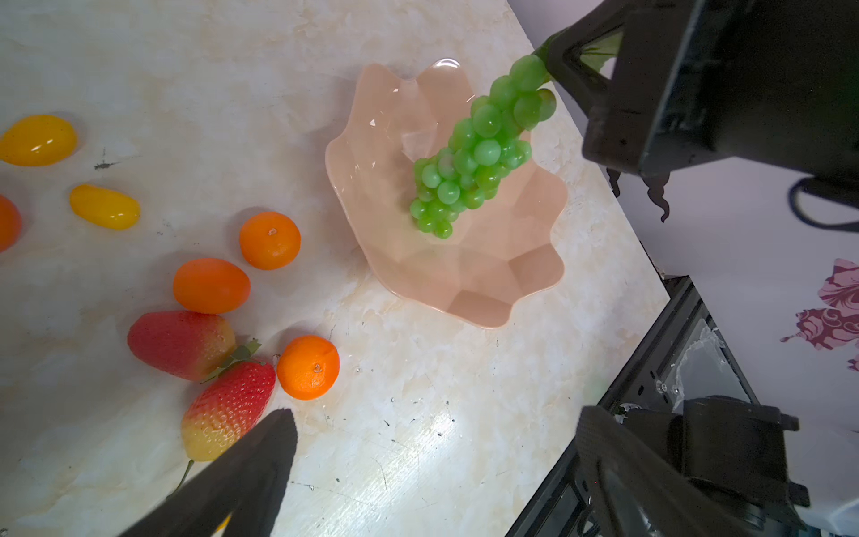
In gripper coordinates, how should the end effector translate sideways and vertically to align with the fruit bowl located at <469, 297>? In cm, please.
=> Aligning the claw with the fruit bowl located at <469, 297> in the end effector's frame takes 3.5 centimetres right and 6.8 centimetres down.
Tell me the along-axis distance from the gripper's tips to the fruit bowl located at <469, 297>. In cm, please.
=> To be level with the fruit bowl located at <469, 297>, the gripper must still advance 17.0 centimetres.
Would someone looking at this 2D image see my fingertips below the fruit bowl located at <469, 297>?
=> Yes.
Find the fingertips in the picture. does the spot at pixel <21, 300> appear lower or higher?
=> In the picture, the spot at pixel <21, 300> appears higher than the fingertips.
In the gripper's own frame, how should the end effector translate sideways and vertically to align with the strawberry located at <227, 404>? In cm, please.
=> In gripper coordinates, pointing the fingers straight at the strawberry located at <227, 404> calls for a shift of 12.9 centimetres left and 7.5 centimetres down.
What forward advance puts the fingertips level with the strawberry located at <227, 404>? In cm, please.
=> Projected onto the approach axis, the distance from the fingertips to the strawberry located at <227, 404> comes to 6.7 centimetres.
